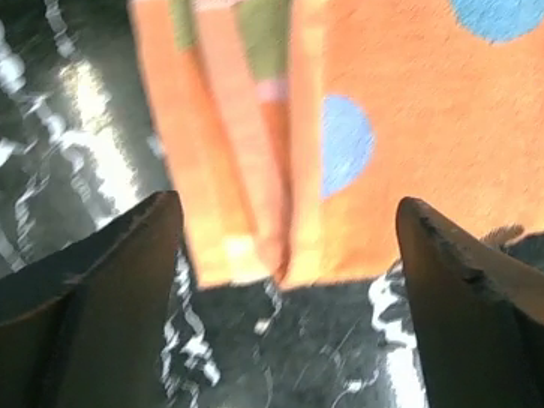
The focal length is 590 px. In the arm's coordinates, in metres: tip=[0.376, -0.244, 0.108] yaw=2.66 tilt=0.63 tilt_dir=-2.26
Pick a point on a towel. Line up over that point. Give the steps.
Towel: at (231, 152)
Going straight down, the gripper lands at: (259, 134)
Error right in the picture: about -0.011 m
Error up in the picture: about -0.007 m
Picture right, in the arm's axes = (cos(yaw), sin(yaw)) = (cos(2.66), sin(2.66)) = (-0.886, 0.463)
Picture up, in the arm's axes = (-sin(yaw), cos(yaw)) = (-0.463, -0.886)
Move = error right * picture right + error up * picture up = -0.011 * (-0.886, 0.463) + (-0.007) * (-0.463, -0.886) = (0.013, 0.001) m
Target = tip + move = (0.376, -0.244) + (0.013, 0.001) = (0.389, -0.243) m
Length of the move = sqrt(0.013^2 + 0.001^2) = 0.013 m
Lined up already (within 0.02 m)? 0.013 < 0.02, so yes
